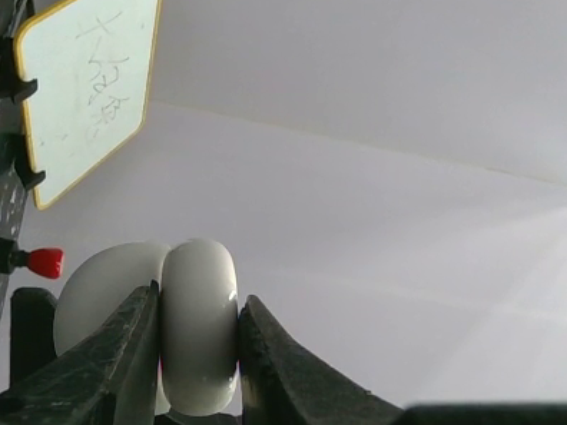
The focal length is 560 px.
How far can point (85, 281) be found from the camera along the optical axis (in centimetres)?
15.0

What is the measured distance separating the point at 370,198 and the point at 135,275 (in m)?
0.79

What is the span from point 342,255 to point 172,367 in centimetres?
75.2

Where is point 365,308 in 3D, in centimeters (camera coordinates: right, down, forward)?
(11.9, 14.2, 84.7)

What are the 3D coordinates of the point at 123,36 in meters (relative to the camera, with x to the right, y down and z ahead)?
(-0.179, -0.198, 0.619)

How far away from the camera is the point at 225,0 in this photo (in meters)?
0.67

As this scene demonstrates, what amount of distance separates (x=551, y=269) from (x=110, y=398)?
0.99 metres

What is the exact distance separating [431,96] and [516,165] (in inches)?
10.09

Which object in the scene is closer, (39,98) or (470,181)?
(39,98)

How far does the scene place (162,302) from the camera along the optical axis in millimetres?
132

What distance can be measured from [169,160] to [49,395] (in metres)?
0.80

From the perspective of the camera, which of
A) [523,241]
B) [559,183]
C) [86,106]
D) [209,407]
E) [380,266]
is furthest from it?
[559,183]

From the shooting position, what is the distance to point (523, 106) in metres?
0.84

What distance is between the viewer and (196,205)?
0.84 m

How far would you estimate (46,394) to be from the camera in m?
0.08

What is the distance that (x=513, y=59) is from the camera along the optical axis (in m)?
0.75

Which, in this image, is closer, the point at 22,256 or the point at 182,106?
the point at 22,256

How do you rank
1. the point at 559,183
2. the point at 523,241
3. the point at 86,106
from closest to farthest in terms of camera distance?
the point at 86,106 < the point at 523,241 < the point at 559,183

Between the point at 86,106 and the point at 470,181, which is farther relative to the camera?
the point at 470,181

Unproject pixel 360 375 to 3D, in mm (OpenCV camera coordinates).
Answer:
(106, 230, 804)

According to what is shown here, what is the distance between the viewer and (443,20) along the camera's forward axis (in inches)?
27.14

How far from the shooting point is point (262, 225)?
0.85 m

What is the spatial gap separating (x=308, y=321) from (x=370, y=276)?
12.2 cm
